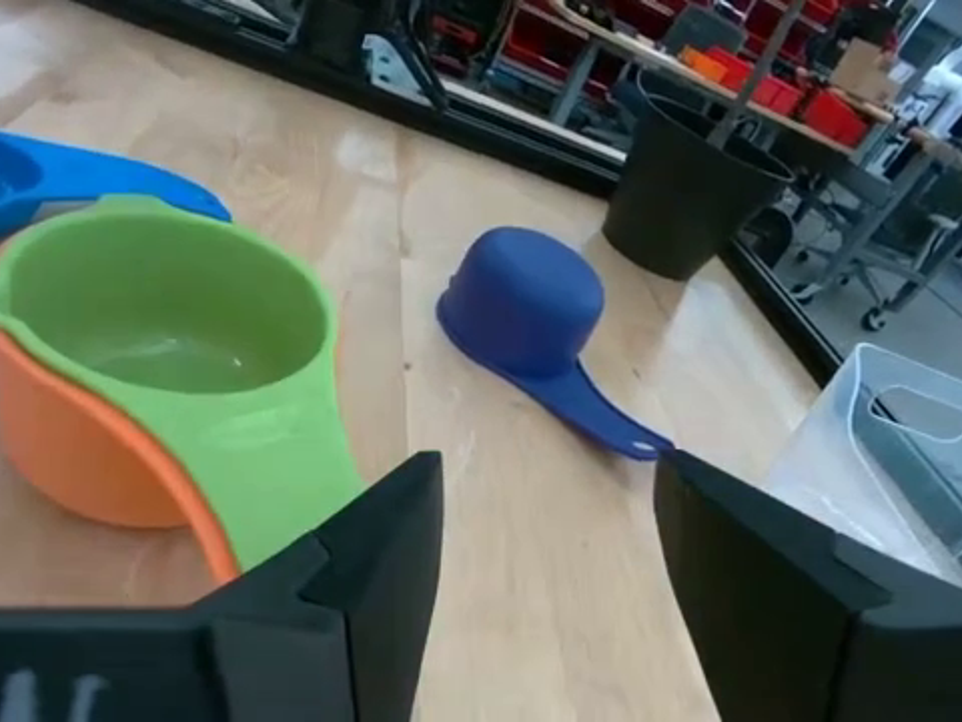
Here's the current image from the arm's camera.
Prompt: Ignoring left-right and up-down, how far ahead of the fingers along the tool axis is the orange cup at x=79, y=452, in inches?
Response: 1.3

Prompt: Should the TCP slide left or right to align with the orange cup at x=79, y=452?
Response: left

